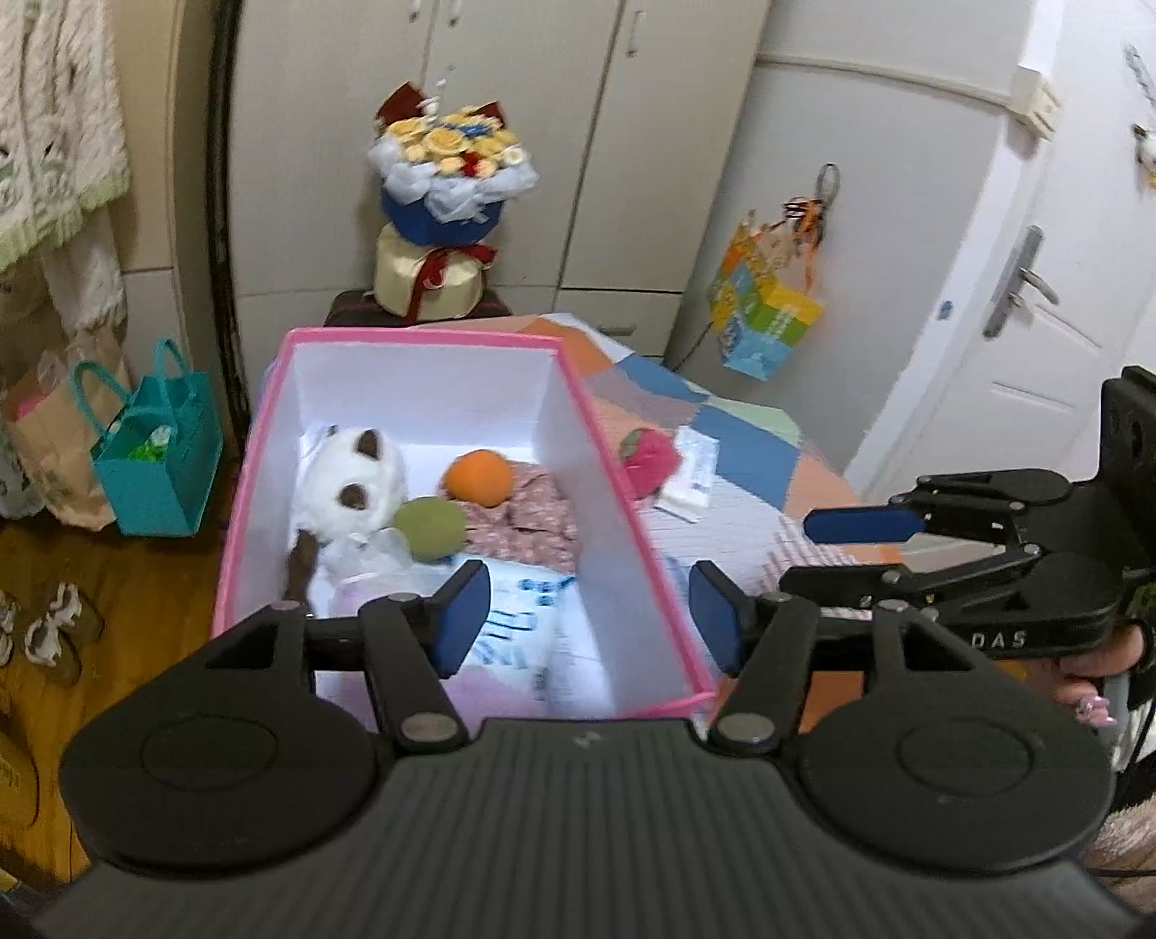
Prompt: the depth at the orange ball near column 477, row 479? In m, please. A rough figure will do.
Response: 0.36 m

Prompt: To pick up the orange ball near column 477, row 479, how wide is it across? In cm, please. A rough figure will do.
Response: 5 cm

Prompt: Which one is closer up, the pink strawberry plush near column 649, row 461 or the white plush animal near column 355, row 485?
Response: the white plush animal

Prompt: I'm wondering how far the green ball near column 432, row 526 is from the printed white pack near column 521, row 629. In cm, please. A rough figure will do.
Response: 8 cm

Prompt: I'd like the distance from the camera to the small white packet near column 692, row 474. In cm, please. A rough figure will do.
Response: 46 cm

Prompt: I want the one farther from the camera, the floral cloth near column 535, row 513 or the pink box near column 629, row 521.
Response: the floral cloth

